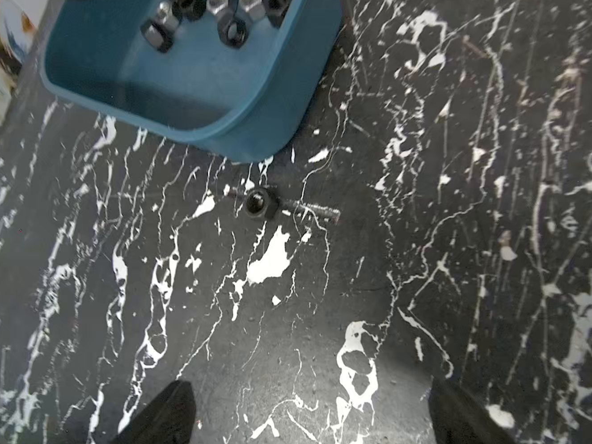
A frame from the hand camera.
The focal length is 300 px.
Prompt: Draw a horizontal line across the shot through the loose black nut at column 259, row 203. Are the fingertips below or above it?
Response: below

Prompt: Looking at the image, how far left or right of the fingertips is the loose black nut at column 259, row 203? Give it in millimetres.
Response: left: 41 millimetres

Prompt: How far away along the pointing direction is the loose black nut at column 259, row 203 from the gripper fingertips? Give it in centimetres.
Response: about 13.7 centimetres

